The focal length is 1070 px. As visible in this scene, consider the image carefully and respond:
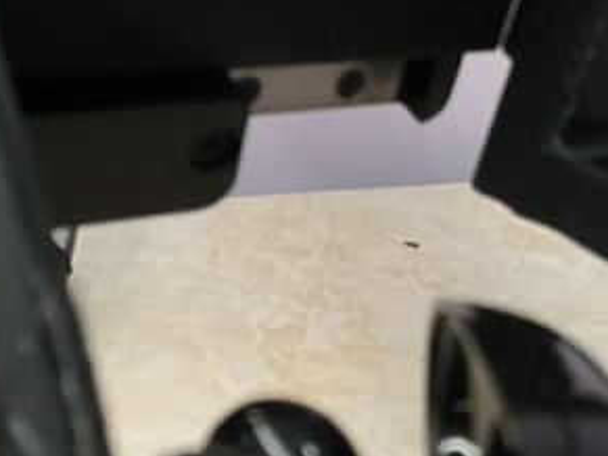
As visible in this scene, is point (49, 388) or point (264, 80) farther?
point (264, 80)

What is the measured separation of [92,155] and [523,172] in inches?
2.68

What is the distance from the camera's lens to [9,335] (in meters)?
0.07

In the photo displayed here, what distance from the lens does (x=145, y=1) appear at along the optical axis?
0.14 m

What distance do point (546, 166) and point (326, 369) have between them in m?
0.43

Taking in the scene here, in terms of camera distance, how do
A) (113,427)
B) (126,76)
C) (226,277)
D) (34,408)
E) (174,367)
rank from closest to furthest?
1. (34,408)
2. (126,76)
3. (113,427)
4. (174,367)
5. (226,277)

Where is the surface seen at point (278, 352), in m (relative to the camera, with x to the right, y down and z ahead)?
(-0.014, 0.069, 0.597)

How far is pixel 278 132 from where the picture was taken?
0.80 meters

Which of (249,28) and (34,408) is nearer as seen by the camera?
(34,408)

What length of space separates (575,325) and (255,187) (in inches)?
11.62

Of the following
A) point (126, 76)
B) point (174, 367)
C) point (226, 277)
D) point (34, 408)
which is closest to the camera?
point (34, 408)

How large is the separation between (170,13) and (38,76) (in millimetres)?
19

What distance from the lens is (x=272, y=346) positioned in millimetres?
601

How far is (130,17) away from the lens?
0.14 metres

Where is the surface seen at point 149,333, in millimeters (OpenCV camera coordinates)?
(-89, 62, 615)

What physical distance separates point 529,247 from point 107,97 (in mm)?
581

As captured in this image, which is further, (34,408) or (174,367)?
(174,367)

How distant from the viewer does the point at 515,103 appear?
6.56 inches

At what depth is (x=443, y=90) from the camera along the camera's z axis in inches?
7.01

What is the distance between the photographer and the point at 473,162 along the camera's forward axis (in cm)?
82.6

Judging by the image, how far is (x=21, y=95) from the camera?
134 mm

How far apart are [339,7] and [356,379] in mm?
436

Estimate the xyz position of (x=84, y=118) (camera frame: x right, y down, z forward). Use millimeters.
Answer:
(-28, -14, 135)
